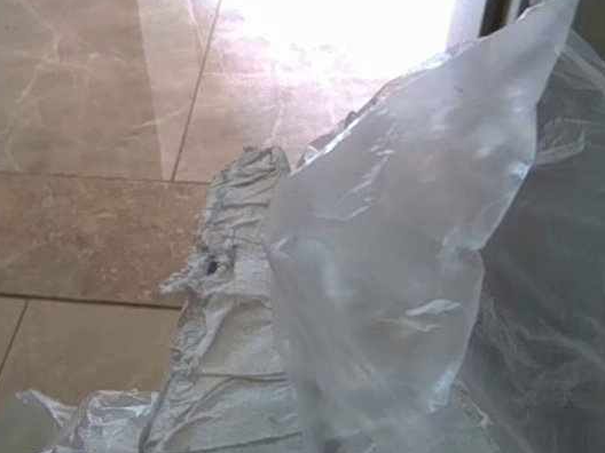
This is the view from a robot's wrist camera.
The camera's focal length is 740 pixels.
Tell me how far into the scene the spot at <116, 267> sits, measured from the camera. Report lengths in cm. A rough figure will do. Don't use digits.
One hundred one centimetres

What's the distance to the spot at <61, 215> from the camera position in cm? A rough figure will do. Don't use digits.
One hundred eight centimetres

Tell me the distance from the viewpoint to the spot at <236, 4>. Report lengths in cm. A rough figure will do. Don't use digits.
One hundred fifty-five centimetres

